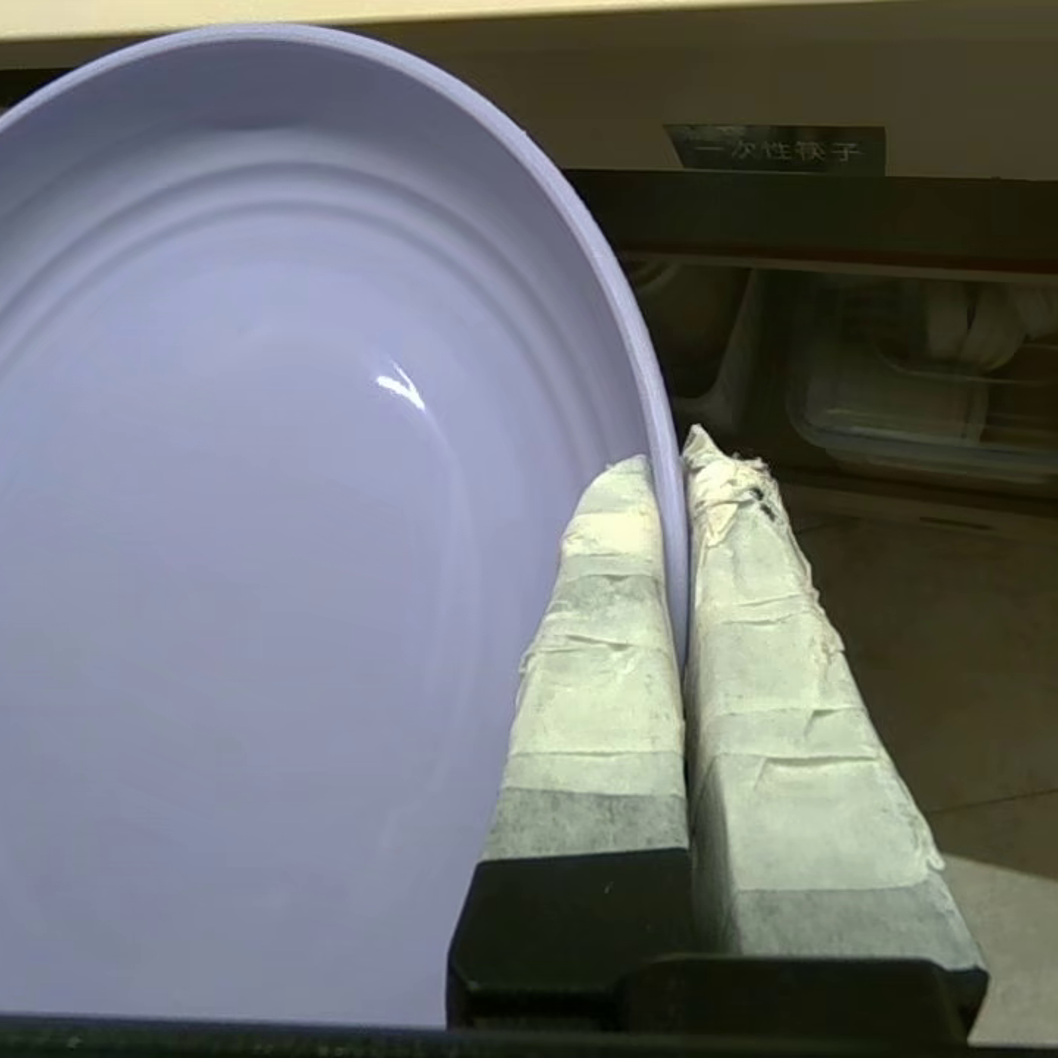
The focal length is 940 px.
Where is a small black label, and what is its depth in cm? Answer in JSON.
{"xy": [773, 149], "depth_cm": 27.7}
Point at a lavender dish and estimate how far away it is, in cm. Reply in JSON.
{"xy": [152, 588], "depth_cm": 17.9}
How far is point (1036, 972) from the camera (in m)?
0.940
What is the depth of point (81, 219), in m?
0.181
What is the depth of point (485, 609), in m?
0.157
